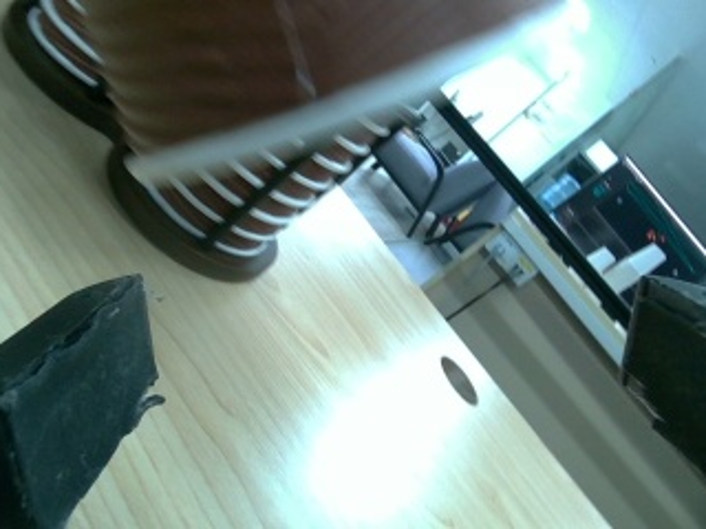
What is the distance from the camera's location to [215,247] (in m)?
0.244

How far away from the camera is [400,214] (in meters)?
3.893

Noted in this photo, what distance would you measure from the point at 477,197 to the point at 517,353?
2.298 metres

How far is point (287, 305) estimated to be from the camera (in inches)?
11.30

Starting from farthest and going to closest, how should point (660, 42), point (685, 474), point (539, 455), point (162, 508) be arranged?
point (660, 42) > point (685, 474) > point (539, 455) > point (162, 508)

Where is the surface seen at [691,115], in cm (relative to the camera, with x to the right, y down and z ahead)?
(223.1, -98.2, 316.1)

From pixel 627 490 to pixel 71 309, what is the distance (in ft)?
5.919

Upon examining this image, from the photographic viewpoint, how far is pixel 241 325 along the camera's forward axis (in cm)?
24.1

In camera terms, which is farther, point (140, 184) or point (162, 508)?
point (140, 184)

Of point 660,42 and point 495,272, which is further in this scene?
point 660,42

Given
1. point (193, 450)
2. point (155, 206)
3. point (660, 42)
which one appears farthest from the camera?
point (660, 42)

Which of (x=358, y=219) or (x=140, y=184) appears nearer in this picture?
(x=140, y=184)

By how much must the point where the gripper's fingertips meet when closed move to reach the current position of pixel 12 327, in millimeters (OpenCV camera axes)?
(-115, 13, 36)

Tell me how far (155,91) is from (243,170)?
0.155m

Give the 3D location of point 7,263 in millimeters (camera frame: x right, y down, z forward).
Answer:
(-120, 0, 163)

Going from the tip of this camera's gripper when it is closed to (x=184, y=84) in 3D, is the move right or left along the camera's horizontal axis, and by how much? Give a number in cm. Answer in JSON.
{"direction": "left", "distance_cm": 3.1}

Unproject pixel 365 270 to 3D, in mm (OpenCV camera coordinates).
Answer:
(11, 5, 428)

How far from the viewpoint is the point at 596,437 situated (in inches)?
59.28

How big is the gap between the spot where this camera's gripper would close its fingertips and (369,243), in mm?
379

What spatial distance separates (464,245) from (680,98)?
1730 millimetres

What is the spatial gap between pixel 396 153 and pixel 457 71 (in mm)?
3615

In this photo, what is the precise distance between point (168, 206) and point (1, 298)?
9.1 centimetres

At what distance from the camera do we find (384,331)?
371mm

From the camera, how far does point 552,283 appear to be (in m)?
1.519

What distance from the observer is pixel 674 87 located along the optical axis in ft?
10.380

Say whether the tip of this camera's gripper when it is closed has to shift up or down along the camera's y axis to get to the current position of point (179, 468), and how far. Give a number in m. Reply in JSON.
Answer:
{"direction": "down", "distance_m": 0.063}

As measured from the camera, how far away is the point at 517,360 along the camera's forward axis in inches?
62.34
